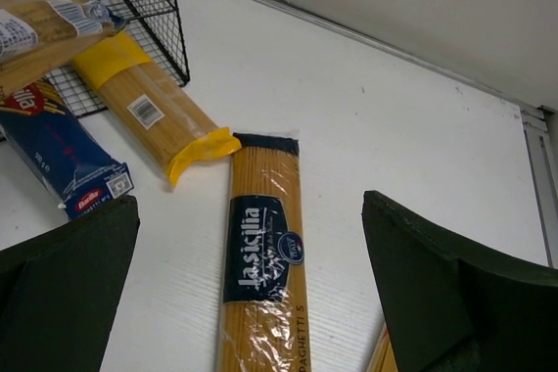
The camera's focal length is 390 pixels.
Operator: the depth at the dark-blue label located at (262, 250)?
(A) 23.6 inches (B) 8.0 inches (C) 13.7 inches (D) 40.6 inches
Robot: C
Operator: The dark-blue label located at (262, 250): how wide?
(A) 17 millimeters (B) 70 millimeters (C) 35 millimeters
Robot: B
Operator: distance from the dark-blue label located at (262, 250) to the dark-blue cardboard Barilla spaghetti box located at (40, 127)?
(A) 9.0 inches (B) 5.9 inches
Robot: A
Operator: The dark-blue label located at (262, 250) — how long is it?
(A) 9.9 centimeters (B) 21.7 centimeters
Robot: A
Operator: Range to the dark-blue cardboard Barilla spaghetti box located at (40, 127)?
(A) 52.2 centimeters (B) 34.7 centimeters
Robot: B
